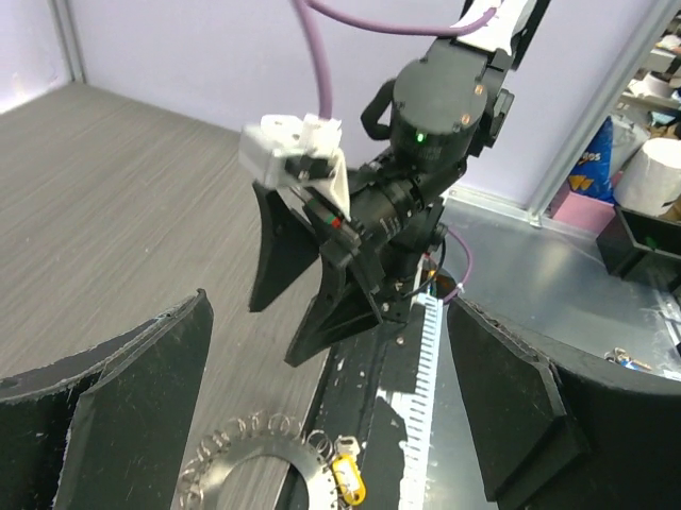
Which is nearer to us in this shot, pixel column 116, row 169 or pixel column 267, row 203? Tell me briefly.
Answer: That's pixel column 267, row 203.
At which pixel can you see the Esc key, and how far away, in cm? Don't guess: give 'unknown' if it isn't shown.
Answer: unknown
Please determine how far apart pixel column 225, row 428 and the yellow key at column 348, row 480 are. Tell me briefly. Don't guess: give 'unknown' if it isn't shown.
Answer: They're about 13.6 centimetres apart.
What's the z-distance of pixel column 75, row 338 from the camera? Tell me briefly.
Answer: About 46.8 centimetres.
